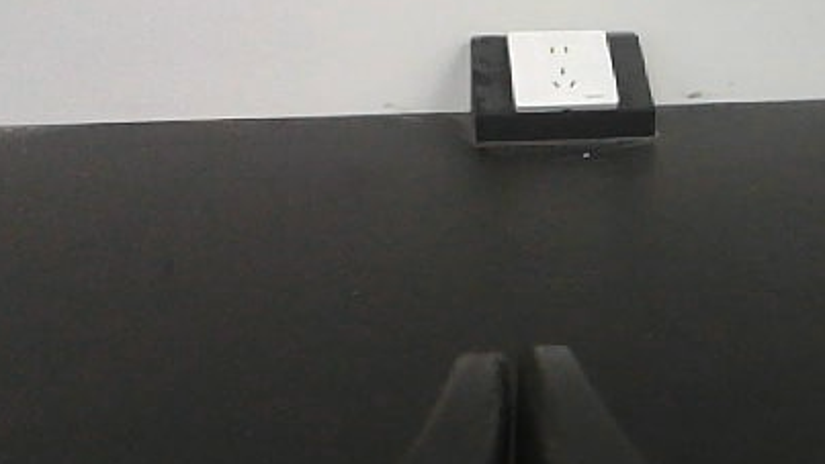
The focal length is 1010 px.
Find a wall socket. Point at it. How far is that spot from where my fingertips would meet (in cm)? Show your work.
Where the fingertips would meet: pixel (514, 417), depth ≈ 12.0 cm
Wall socket: pixel (563, 72), depth ≈ 83.0 cm
Forward = object depth − fingertip depth = 83.0 − 12.0 = 71.0 cm
Right of the fingertips ≈ 4.2 cm
Down from the fingertips ≈ -10.8 cm
Distance = √(forward² + right² + down²) = √(71.0² + 4.2² + (-10.8)²) = 71.9 cm
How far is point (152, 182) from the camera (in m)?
0.731
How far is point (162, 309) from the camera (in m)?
0.550
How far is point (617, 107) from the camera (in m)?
0.812
